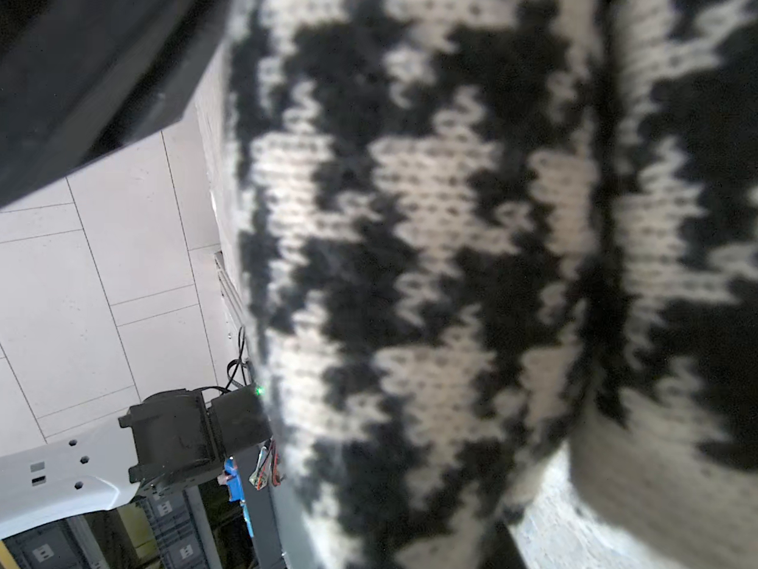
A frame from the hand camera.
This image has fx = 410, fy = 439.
Query: To line the hand up with the fabric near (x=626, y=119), how far left or right, and how far up or down, in cm? Tell me briefly.
Result: 2.9 centimeters right and 7.6 centimeters up, roughly.
